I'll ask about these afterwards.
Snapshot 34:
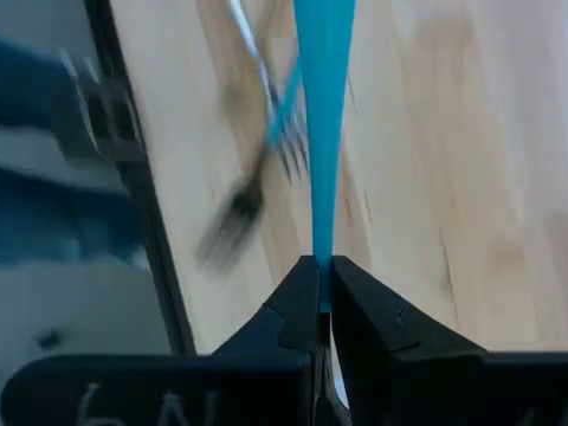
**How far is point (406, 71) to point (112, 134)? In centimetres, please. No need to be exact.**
19 cm

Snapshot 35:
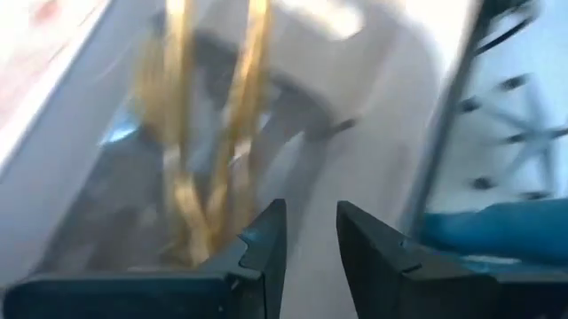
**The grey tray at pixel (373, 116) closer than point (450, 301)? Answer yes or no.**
no

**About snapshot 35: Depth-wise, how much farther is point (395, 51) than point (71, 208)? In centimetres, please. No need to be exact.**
8 cm

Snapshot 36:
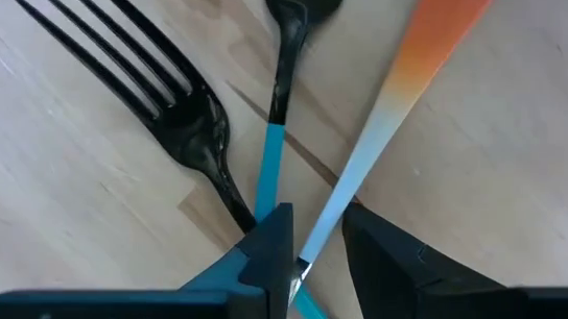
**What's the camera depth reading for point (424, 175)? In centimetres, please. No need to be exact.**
10 cm

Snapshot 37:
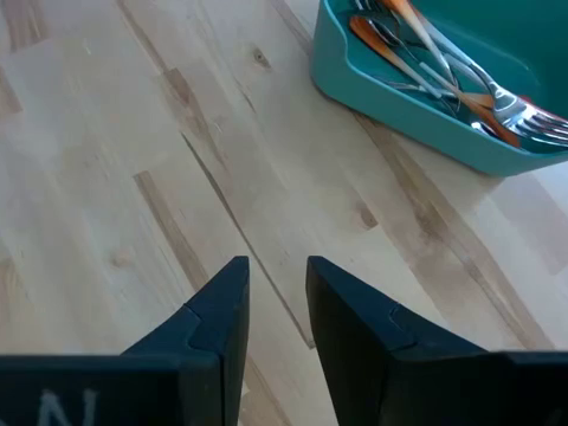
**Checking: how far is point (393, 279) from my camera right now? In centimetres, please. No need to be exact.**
27 cm

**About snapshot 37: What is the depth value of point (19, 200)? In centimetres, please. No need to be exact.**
23 cm

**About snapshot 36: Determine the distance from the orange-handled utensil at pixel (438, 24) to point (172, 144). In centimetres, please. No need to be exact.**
9 cm

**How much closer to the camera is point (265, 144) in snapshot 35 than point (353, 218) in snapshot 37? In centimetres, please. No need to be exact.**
9 cm

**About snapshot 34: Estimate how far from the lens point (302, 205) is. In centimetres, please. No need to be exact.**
26 cm

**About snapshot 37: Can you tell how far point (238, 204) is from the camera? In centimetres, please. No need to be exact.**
26 cm

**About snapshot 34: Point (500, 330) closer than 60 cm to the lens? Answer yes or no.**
yes

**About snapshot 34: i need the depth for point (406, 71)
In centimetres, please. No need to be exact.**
24 cm

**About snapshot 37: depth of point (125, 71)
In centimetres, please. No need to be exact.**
27 cm

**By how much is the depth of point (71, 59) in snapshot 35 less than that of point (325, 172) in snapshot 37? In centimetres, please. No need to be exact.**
13 cm

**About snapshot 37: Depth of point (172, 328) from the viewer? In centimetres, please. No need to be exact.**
6 cm

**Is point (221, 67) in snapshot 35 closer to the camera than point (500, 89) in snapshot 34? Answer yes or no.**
yes

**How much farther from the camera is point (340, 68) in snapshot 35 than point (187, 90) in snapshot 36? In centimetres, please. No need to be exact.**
10 cm

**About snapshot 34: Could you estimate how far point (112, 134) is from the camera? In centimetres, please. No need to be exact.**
25 cm

